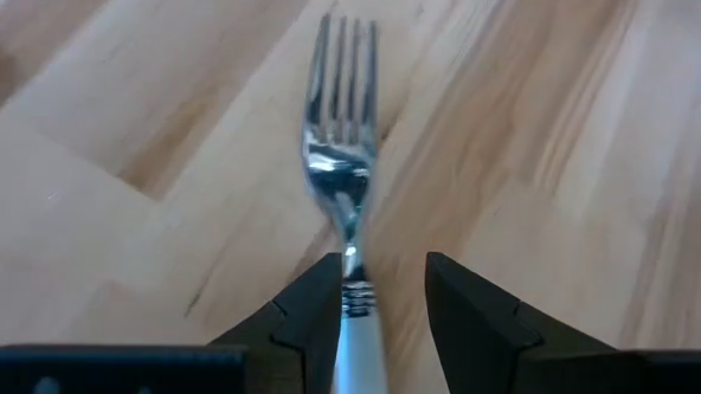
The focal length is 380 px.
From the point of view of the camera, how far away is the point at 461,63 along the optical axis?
5.51 inches

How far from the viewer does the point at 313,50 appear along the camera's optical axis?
122 millimetres

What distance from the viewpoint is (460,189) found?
0.432 feet

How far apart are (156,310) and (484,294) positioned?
0.08m

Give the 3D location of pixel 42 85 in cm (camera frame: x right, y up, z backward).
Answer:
(-7.8, 2.8, -9.7)

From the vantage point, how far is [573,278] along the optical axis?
0.14m

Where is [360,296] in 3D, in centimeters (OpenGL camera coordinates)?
(0.3, -2.9, -11.1)

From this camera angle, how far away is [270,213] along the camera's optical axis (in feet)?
0.36

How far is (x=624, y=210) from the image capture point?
155 mm

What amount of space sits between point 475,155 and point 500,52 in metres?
0.04

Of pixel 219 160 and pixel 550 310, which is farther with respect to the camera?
pixel 550 310

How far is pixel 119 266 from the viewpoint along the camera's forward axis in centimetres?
9.7

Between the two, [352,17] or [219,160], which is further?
[352,17]

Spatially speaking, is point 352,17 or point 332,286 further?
point 352,17

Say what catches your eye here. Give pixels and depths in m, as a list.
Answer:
- white-handled fork [346, 213]: 0.115 m

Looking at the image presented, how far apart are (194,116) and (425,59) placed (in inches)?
3.13

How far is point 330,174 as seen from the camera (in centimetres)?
11.6

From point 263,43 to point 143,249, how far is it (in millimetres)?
69
